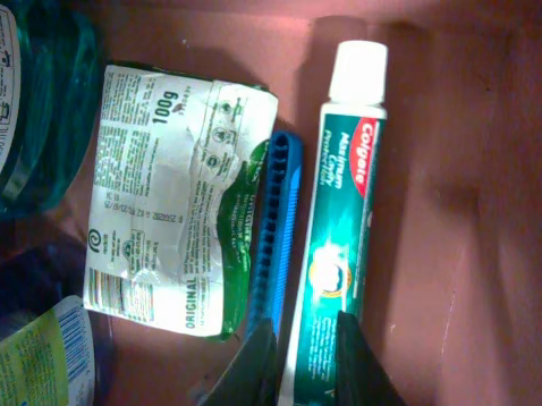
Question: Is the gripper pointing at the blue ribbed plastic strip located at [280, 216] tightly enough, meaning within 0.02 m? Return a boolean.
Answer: true

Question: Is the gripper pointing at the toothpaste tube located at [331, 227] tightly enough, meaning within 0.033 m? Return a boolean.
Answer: true

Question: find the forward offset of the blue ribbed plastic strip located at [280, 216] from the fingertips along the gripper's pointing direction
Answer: about 5.3 cm

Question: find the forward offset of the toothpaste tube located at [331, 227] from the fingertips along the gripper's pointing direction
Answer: about 3.5 cm

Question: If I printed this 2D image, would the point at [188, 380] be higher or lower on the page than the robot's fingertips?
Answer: lower

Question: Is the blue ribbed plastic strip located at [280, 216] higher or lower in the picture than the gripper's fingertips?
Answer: higher

